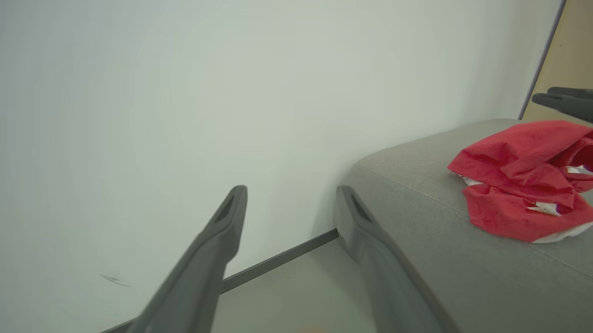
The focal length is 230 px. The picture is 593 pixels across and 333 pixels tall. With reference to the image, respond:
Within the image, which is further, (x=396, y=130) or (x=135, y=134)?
(x=396, y=130)

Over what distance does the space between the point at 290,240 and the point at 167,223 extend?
339 millimetres

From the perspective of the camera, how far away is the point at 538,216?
0.996ft

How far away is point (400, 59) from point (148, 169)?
65.7cm

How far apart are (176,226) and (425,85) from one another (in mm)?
806

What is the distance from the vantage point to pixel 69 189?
33.3 centimetres

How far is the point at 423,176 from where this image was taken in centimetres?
46.7

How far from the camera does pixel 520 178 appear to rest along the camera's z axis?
32.4 cm

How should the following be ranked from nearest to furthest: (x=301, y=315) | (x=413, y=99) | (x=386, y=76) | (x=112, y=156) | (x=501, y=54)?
1. (x=112, y=156)
2. (x=301, y=315)
3. (x=386, y=76)
4. (x=413, y=99)
5. (x=501, y=54)

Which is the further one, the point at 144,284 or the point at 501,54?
the point at 501,54

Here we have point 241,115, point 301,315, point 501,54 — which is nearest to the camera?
point 241,115

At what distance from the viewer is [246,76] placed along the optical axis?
16.28 inches

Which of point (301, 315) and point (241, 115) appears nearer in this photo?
point (241, 115)

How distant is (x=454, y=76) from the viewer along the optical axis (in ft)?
2.607

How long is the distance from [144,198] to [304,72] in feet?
1.287

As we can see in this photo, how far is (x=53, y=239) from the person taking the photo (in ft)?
1.126

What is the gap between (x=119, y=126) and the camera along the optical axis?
339 millimetres

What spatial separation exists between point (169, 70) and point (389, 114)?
0.580 meters

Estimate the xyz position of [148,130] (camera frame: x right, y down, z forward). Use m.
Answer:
(-0.243, -0.048, 0.363)

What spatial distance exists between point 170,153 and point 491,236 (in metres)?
0.551

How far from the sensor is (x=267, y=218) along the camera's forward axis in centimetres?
57.6

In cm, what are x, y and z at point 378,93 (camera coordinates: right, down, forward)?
(22.4, -18.2, 61.6)

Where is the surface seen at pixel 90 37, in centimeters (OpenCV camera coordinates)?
(-27.5, -16.4, 28.2)
